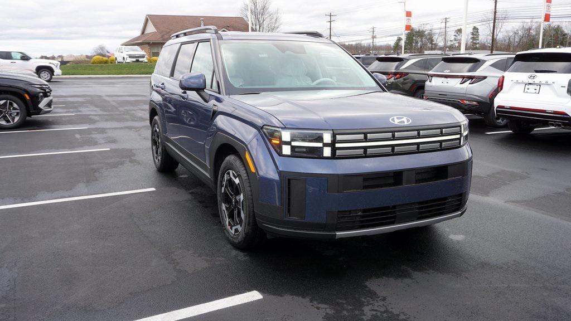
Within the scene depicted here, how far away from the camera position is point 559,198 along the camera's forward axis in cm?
569

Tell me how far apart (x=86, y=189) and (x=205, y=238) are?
2436 mm

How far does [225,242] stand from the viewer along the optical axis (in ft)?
14.2

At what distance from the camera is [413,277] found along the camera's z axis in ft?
11.9

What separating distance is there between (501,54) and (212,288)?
33.6ft

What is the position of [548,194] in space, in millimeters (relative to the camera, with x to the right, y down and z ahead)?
(3227, 421, 5832)

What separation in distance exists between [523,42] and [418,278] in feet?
256

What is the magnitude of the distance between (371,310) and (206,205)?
9.05ft

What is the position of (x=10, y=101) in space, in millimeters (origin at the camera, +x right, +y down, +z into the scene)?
(-6248, -1336, 10789)

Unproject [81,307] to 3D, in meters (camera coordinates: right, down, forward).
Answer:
(-1.36, 0.98, 3.17)

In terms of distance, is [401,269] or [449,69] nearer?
[401,269]

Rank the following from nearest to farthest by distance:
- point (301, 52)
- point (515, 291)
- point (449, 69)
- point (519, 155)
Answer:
point (515, 291) → point (301, 52) → point (519, 155) → point (449, 69)

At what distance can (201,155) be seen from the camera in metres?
4.76

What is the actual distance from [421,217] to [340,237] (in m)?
0.69

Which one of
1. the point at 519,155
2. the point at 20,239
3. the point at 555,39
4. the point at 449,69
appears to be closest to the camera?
the point at 20,239

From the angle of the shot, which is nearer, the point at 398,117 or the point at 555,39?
the point at 398,117

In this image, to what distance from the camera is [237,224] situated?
13.4 feet

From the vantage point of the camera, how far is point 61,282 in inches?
139

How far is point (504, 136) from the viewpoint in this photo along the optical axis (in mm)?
10156

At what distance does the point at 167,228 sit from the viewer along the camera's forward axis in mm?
4672

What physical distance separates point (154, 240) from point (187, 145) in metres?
1.28

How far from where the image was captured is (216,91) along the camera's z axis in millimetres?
4582

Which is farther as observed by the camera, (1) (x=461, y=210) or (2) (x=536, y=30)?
(2) (x=536, y=30)
